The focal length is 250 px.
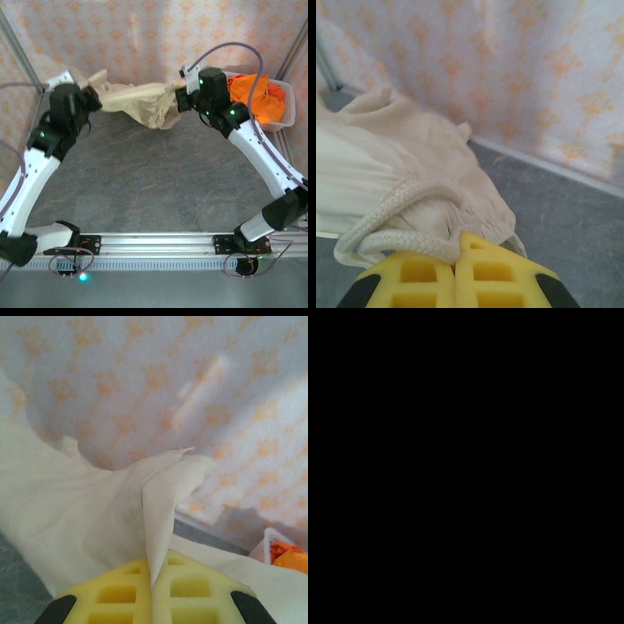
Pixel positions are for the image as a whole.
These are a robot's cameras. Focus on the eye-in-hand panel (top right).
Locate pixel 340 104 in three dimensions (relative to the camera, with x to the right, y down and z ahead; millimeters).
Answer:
(-374, -143, 698)

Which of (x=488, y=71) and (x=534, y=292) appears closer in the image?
(x=534, y=292)

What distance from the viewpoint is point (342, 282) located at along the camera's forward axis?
403mm

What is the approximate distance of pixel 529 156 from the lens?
0.574m

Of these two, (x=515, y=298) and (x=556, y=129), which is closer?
(x=515, y=298)

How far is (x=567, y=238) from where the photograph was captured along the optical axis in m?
0.452

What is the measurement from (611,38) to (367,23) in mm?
486

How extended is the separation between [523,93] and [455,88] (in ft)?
0.512

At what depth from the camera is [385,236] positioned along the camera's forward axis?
2.73 inches

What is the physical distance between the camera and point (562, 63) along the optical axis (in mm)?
414

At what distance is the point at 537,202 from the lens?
1.632ft

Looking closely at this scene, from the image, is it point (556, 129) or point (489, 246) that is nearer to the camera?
point (489, 246)

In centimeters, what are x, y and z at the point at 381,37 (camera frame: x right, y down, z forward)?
(-20.1, -26.6, 55.7)

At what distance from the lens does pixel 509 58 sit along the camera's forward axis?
1.480 ft

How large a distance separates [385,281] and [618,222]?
51.3 centimetres

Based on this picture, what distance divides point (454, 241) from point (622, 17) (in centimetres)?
38.6

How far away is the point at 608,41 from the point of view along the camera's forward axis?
362mm

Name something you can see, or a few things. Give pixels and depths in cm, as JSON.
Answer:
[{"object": "white drawstring", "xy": [393, 241], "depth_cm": 6.8}]
